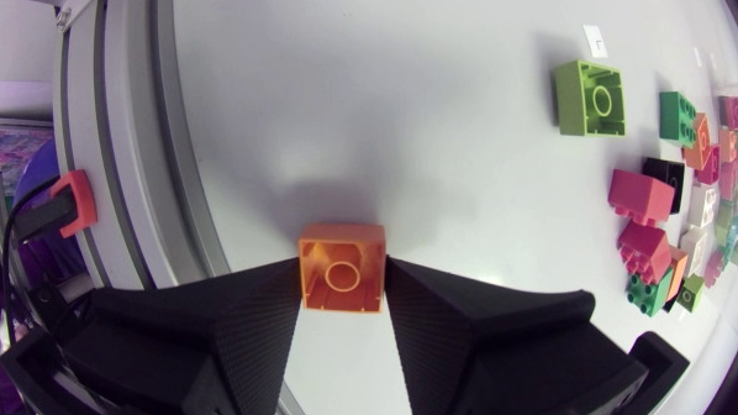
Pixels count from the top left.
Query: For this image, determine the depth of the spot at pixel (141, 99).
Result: ~7.7 cm
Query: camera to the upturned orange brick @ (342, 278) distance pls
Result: ~9.7 cm
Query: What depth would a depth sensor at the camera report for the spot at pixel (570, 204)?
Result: ~11.6 cm
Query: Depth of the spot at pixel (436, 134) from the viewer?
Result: ~11.0 cm
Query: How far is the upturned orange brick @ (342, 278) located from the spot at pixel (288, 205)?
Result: ~4.3 cm
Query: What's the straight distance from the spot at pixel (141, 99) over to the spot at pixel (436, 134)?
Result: ~12.2 cm
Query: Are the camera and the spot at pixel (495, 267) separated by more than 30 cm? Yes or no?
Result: no
